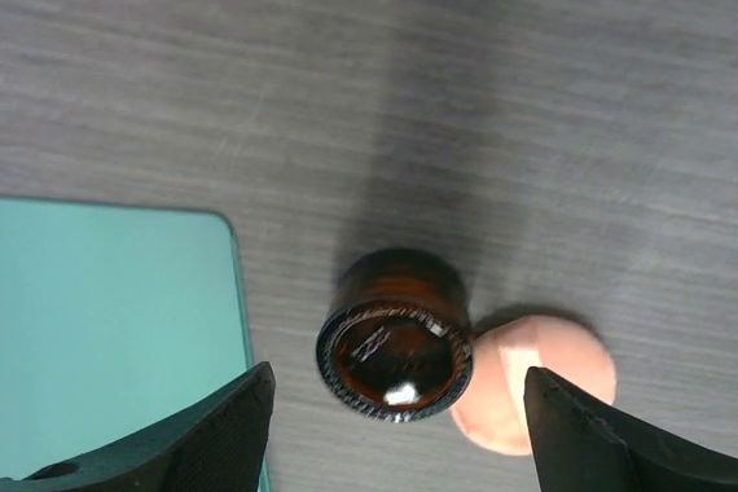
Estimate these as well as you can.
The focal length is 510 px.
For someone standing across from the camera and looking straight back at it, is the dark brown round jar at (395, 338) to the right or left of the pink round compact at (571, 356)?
right
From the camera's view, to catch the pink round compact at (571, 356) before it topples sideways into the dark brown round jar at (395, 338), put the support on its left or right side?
left
